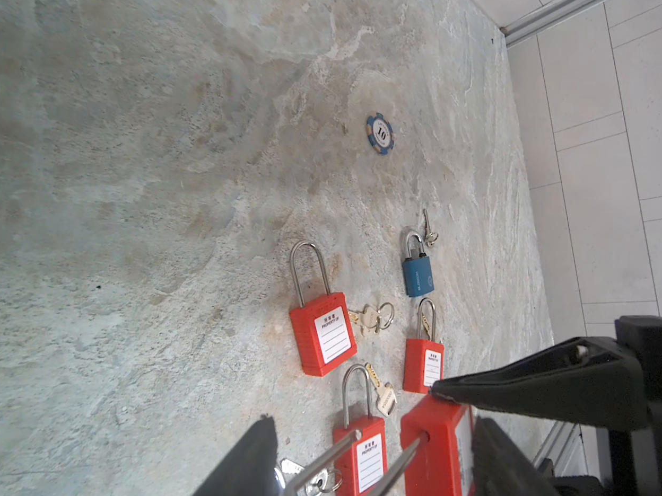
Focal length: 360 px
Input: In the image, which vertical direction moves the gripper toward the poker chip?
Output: Up.
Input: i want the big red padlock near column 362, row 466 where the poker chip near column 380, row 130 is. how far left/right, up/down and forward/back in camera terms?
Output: 0.5 inches right, 10.1 inches up, 4.0 inches forward.
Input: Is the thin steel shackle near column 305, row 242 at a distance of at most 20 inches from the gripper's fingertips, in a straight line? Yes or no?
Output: Yes.
